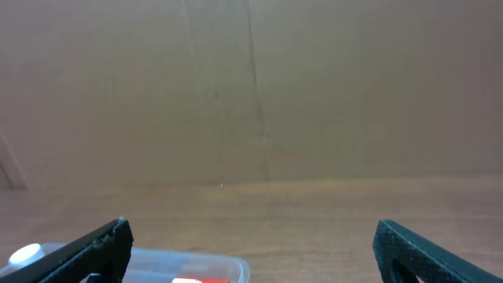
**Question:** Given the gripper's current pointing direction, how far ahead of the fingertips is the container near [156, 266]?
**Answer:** 15 cm

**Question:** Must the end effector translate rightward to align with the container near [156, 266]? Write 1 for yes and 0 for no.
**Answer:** 0

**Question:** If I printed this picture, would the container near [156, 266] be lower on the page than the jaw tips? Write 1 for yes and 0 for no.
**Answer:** 1

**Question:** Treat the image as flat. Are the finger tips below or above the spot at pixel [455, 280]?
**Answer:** above

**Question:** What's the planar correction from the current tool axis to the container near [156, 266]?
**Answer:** left by 12 cm, then down by 21 cm

